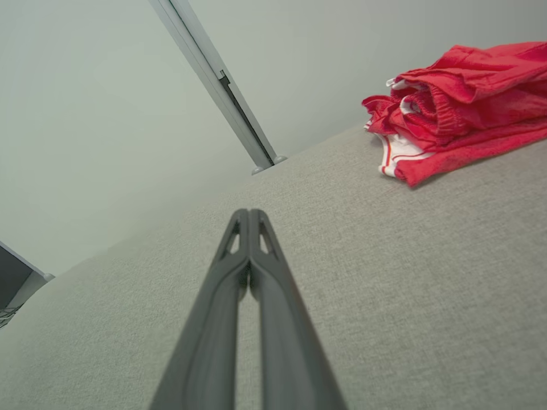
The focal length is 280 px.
Between the garment at (488, 97) and point (440, 175), the distance is seven centimetres.
Looking through the camera, the garment at (488, 97) is about twenty-three centimetres away.
As far as I can tell, point (440, 175) is twenty-seven centimetres from the camera.
